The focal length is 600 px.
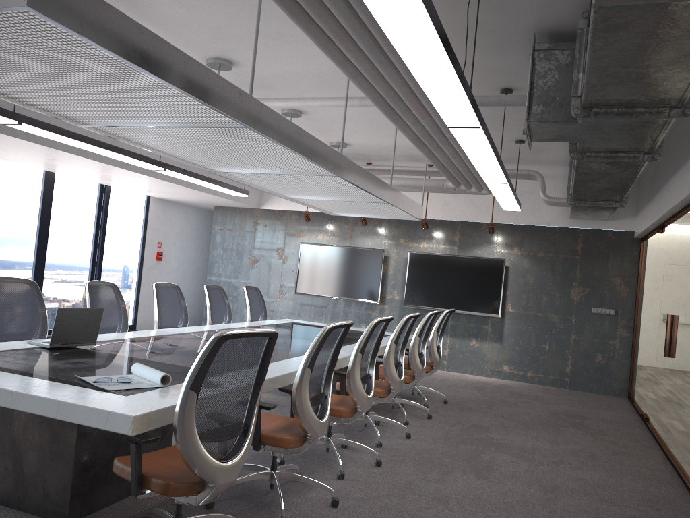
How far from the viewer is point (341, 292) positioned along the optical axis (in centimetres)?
1061

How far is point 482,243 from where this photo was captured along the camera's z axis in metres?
9.94

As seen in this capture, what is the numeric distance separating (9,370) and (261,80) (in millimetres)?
3933

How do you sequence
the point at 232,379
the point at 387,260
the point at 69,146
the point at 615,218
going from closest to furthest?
the point at 232,379 < the point at 69,146 < the point at 615,218 < the point at 387,260

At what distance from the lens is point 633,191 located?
921 cm

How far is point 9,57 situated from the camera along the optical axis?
2.85m

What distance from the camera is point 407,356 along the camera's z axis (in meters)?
10.3

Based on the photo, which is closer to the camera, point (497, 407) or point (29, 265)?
point (497, 407)

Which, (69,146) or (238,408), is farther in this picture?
(69,146)

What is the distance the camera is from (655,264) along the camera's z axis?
25.2ft

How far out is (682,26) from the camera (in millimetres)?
2641

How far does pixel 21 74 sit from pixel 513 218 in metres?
8.04

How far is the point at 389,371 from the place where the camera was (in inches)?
207

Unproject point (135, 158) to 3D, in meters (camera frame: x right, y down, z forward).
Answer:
(-2.28, -1.09, 6.52)

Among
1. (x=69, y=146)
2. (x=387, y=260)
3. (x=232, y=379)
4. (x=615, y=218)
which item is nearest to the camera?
(x=232, y=379)

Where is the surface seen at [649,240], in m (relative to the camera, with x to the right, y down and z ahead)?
(4.28, -0.26, 8.38)

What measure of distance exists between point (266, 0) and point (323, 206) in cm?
383

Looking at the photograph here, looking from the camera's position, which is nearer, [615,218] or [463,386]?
[463,386]

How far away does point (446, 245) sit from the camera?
33.3 ft

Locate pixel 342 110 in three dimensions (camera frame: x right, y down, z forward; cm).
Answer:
(-3, -174, 701)

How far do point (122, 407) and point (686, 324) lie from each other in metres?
5.01

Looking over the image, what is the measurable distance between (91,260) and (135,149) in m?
2.93

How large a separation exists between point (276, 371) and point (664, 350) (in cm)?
435
